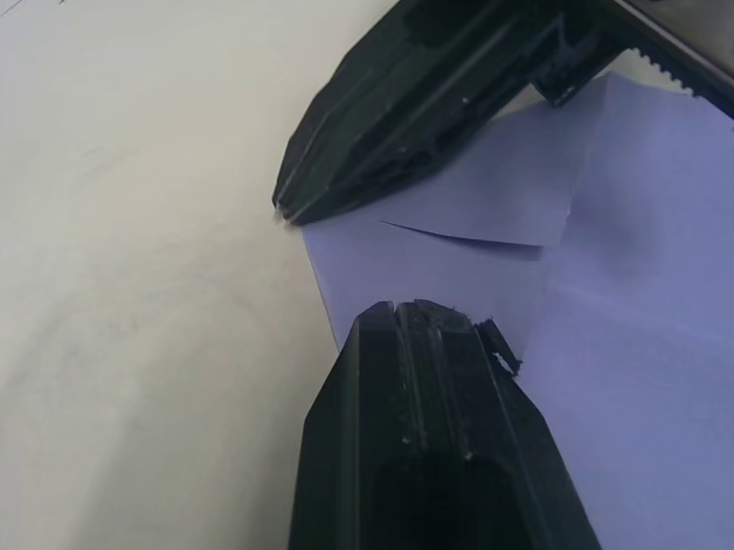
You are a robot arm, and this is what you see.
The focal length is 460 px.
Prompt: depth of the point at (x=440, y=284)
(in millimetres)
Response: In camera coordinates, the point at (x=440, y=284) has a depth of 101mm.

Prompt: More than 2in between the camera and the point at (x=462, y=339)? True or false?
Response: True.

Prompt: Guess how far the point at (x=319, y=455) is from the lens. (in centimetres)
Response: From the lens, the point at (x=319, y=455) is about 6.0cm away.

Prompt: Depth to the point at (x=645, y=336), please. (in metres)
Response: Seen from the camera, the point at (x=645, y=336) lies at a depth of 0.089m.

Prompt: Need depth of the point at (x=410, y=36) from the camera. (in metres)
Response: From where the picture was taken, the point at (x=410, y=36) is about 0.091m away.

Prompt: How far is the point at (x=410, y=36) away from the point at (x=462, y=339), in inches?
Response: The real-world distance between the point at (x=410, y=36) and the point at (x=462, y=339) is approximately 2.4in.

